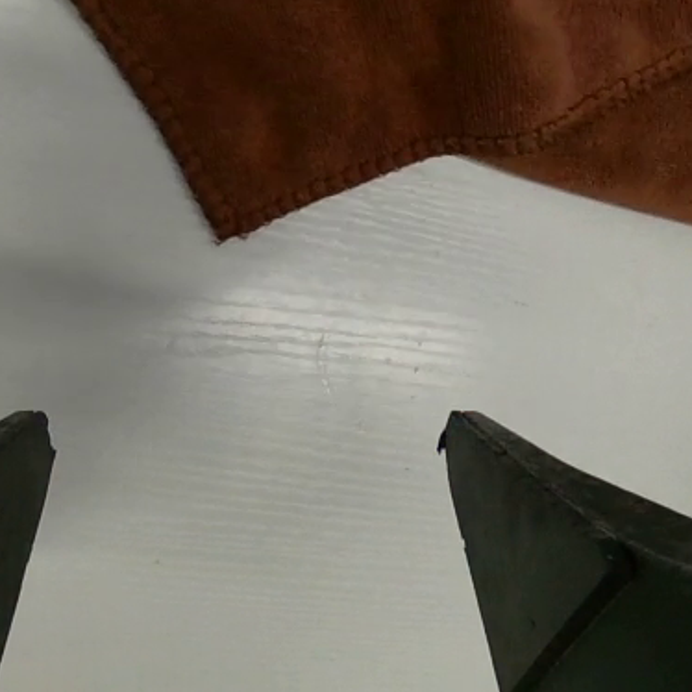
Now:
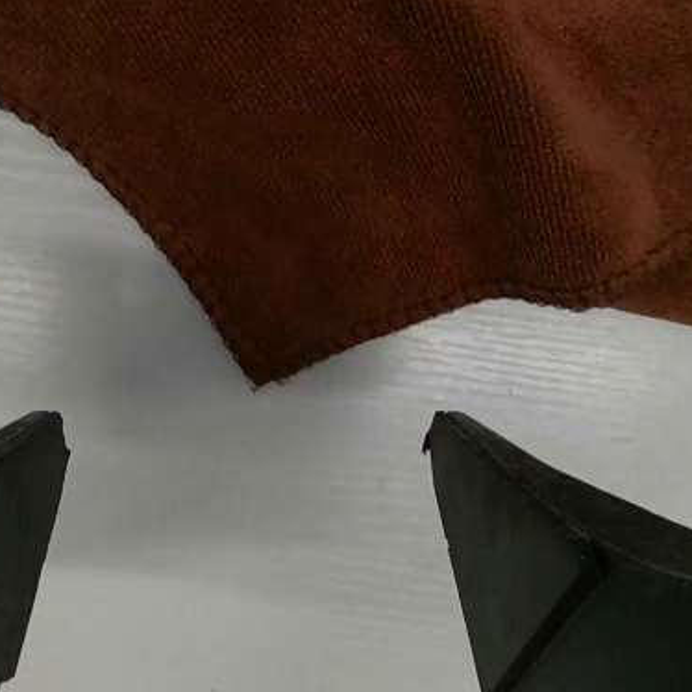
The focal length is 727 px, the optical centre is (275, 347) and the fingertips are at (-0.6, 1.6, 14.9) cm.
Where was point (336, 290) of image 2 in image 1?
[301, 145]
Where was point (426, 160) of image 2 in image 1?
[396, 15]
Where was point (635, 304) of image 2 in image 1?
[543, 167]
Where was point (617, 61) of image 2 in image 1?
out of view
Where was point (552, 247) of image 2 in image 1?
[500, 95]
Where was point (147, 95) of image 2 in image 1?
out of view
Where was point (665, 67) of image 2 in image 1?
out of view
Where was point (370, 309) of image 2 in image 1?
[330, 165]
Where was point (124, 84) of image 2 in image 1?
out of view
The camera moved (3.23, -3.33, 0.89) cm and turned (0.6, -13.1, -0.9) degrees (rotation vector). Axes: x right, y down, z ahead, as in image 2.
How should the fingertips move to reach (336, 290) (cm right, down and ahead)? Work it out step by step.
In image 1: (301, 145)
Lens distortion: small
With the camera's turn undone = (301, 145) rotated by (-0.6, 13.1, 0.9) degrees = (475, 148)
Disparity in y = 148 - 290 = -142 px
Pixels from centre = 148 - 347 = -199 px
Depth = (focal length * move down - pixels from centre * move ahead) / disparity = (727 * (-3.33) - (-199) * 0.89) / (-142) = (-2420.91 - (-177.11)) / (-142) = -2243.8 / (-142) = 15.8 cm
Right of the camera = (x - centre x) * depth / focal length = (336 - 275) * 15.8 / 727 = 1.3 cm
Down from the camera = (y - centre y) * depth / focal length = (290 - 347) * 15.8 / 727 = -1.2 cm
From the fingertips = (right, down, depth) - fingertips = (1.3, -1.2, 15.8) - (-0.6, 1.6, 14.9) = (1.9, -2.8, 0.9) cm
Between the fingers? no
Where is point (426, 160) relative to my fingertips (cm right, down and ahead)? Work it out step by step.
In image 1: (396, 15)
Lens distortion: small
With the camera's turn undone = (396, 15) rotated by (-0.6, 13.1, 0.9) degrees = (581, 5)
Disparity in x = 581 - 426 = 155 px
Pixels from centre = 581 - 275 = 306 px
Depth = (focal length * move right - pixels from centre * move ahead) / disparity = (727 * 3.23 - 306 * 0.89) / 155 = (2348.21 - 272.34) / 155 = 2075.87 / 155 = 13.4 cm
Right of the camera = (x - centre x) * depth / focal length = (426 - 275) * 13.4 / 727 = 2.8 cm
Down from the camera = (y - centre y) * depth / focal length = (160 - 347) * 13.4 / 727 = -3.4 cm
From the fingertips = (right, down, depth) - fingertips = (2.8, -3.4, 13.4) - (-0.6, 1.6, 14.9) = (3.4, -5.0, -1.5) cm
Between the fingers? no
